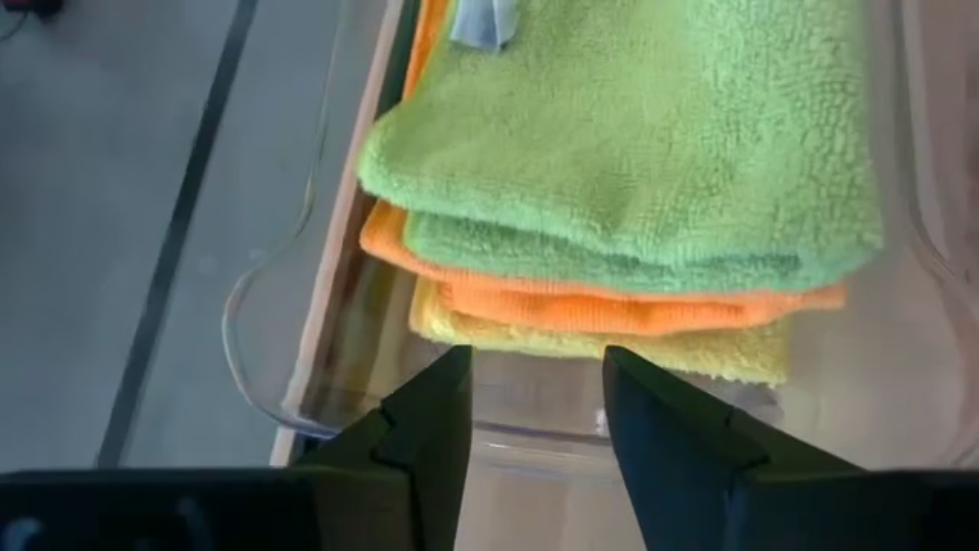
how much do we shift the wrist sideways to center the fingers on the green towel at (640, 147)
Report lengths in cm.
Right 3.3 cm
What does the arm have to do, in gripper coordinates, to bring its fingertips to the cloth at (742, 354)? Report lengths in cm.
Right 7.6 cm, then down 2.7 cm, then forward 5.5 cm
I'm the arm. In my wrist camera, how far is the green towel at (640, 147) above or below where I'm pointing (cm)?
Up 4.2 cm
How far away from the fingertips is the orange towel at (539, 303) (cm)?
Around 6.4 cm
